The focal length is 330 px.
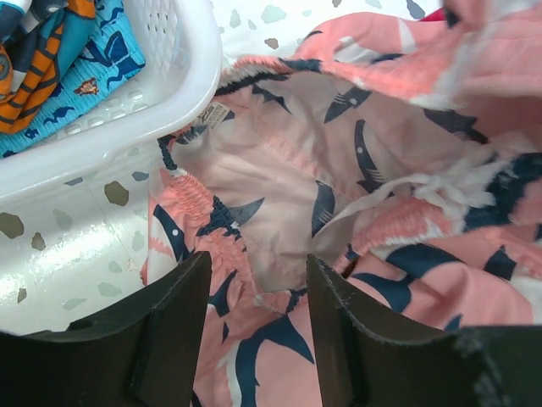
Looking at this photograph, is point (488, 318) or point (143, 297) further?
point (488, 318)

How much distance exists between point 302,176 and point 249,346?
0.418 ft

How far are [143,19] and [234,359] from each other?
208 mm

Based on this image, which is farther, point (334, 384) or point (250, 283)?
point (250, 283)

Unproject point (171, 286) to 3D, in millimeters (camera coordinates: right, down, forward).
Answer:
(-32, 24, 100)

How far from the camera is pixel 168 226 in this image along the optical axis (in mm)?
222

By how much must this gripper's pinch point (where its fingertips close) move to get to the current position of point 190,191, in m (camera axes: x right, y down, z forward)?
(-0.050, -0.034, 0.073)

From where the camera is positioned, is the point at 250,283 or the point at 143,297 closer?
the point at 143,297

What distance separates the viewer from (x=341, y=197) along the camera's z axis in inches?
9.49

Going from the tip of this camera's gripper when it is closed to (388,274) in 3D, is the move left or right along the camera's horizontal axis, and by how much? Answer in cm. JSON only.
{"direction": "right", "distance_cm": 7.3}

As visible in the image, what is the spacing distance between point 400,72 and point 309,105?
0.107 m

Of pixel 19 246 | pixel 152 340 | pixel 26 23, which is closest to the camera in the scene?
pixel 152 340

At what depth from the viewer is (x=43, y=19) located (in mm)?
169

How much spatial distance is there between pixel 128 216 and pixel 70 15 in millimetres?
125

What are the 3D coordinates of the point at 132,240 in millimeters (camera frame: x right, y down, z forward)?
(-103, 24, 235)

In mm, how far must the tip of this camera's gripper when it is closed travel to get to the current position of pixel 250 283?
90

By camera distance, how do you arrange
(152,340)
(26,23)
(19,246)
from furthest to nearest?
(19,246), (26,23), (152,340)

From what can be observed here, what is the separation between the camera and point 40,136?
0.216 metres

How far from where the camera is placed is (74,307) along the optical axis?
227mm

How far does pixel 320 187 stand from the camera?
247 millimetres

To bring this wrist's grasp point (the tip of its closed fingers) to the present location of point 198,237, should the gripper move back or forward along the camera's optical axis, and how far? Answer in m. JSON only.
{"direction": "forward", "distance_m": 0.080}

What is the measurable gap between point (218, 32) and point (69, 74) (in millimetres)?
129

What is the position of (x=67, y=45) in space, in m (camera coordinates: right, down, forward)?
(-0.122, -0.094, 0.190)

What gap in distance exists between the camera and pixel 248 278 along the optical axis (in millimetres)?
232

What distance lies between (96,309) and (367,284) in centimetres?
18.5

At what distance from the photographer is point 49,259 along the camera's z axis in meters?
0.225

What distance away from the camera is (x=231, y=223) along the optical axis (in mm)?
228
